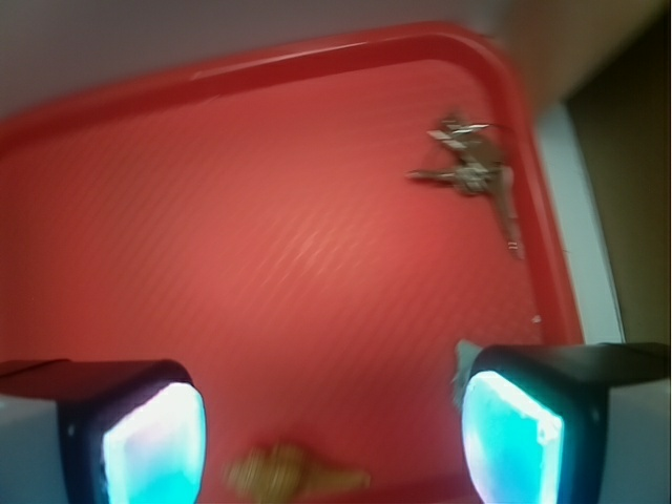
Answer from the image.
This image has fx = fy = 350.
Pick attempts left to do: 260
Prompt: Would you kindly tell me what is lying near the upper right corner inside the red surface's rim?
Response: A bunch of keys.

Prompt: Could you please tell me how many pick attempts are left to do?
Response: 260 pick attempts.

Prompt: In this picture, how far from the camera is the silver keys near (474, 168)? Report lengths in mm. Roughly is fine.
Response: 219 mm

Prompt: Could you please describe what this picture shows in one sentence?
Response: A gripper with two glowing fingertips is over a red tray that holds a bunch of keys, a brownish-yellow object with a tapered end, and a pale item partly hidden by the right fingertip.

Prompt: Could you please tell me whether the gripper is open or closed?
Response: It is open.

